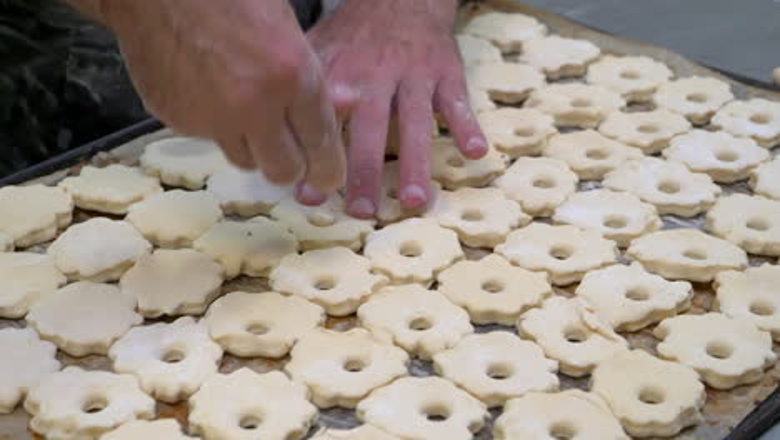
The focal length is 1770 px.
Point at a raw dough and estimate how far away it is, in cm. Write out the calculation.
Pixel: (685, 255)
Endpoints: (627, 250), (747, 260)
Apparent size = √((747 - 627)² + (260 - 250)²) = 120 px
Real size ≈ 6.8 cm
Distance from the camera = focal length × real size / apparent size = 1770 × 6.8 / 120 = 100.3 cm
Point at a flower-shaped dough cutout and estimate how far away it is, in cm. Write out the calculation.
Pixel: (559, 250)
Endpoints: (497, 247), (617, 255)
Apparent size = √((617 - 497)² + (255 - 247)²) = 120 px
Real size ≈ 6.8 cm
Distance from the camera = focal length × real size / apparent size = 1770 × 6.8 / 120 = 100.3 cm
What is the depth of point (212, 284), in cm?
97.3
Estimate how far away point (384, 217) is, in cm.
104.3
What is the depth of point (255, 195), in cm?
105.4
